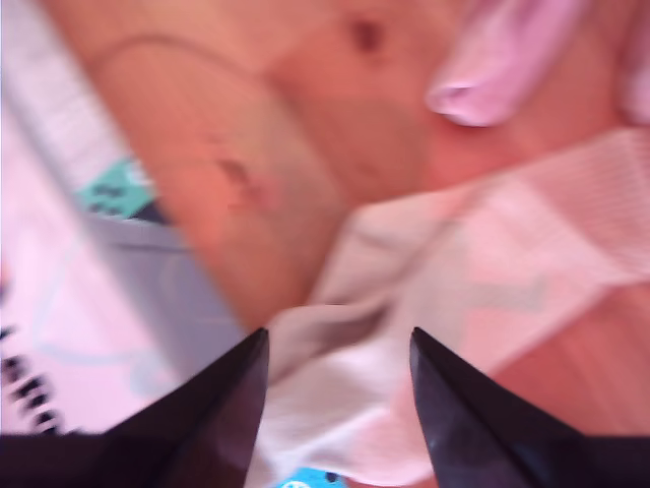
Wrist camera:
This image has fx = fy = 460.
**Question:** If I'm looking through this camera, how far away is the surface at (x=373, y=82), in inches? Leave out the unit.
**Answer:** 9.5

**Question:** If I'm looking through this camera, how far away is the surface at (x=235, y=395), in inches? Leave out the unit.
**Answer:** 3.9

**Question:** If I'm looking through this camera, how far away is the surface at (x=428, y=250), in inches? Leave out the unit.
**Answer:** 8.5

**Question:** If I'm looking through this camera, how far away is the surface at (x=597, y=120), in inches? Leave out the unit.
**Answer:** 8.7

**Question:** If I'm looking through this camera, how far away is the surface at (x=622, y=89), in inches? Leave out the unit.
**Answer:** 8.7

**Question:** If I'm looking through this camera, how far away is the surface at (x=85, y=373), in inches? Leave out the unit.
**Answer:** 9.7

